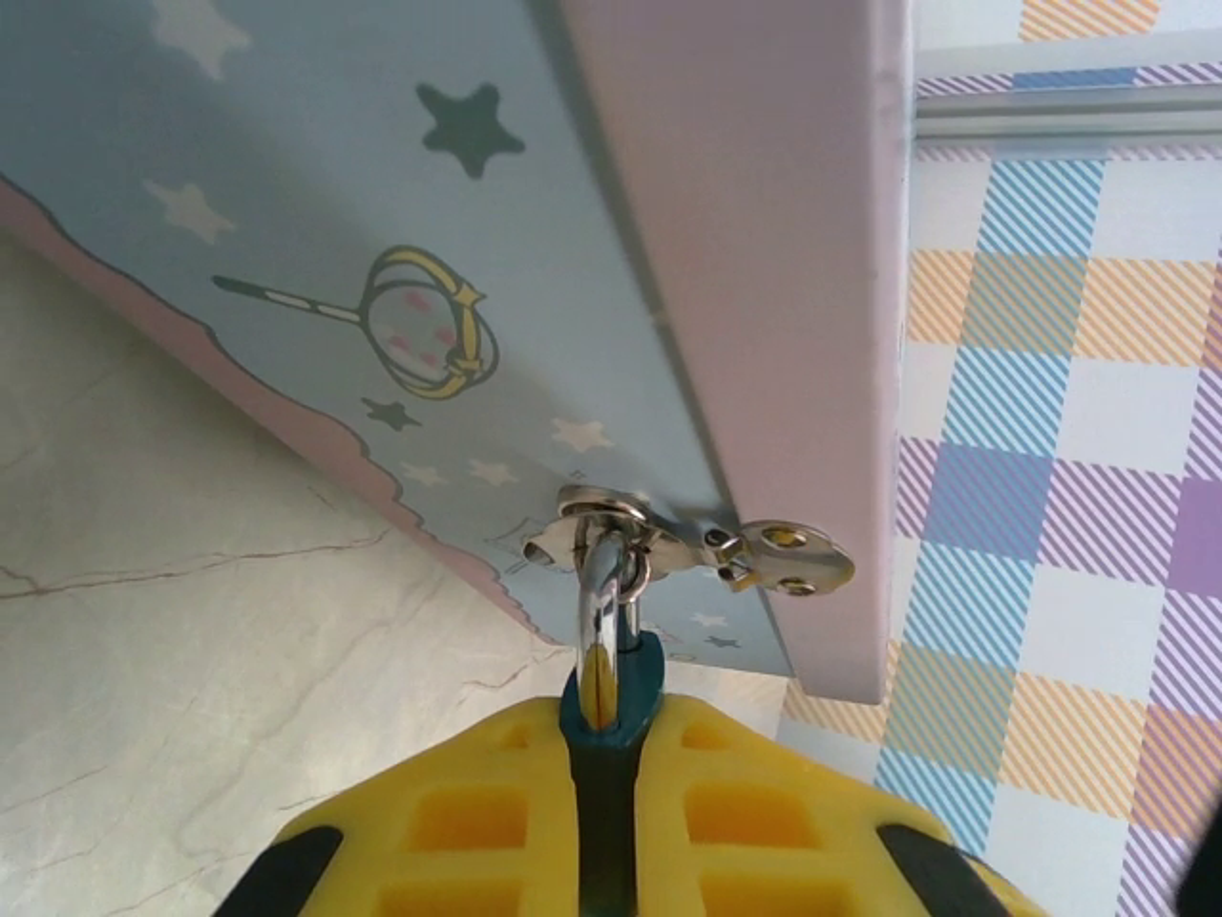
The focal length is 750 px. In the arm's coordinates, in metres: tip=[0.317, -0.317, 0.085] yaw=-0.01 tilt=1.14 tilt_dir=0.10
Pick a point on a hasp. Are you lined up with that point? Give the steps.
Hasp: at (631, 516)
Spot straight below the gripper: (234, 627)
Offset right in the picture ≈ 0.006 m
Offset up in the picture ≈ 0.029 m
Picture right, in the arm's axes = (cos(yaw), sin(yaw)) = (cos(-0.01), sin(-0.01)) = (1.000, -0.010)
Picture up, in the arm's axes = (-sin(yaw), cos(yaw)) = (0.010, 1.000)
Move = offset right × picture right + offset up × picture up = 0.006 × (1.000, -0.010) + 0.029 × (0.010, 1.000) = (0.006, 0.029) m
New position = tip + move = (0.317, -0.317) + (0.006, 0.029) = (0.323, -0.288) m
Distance to move = √(0.006² + 0.029²) = 0.030 m
Lined up (within 0.02 m)? 0.030 ≥ 0.02, so no
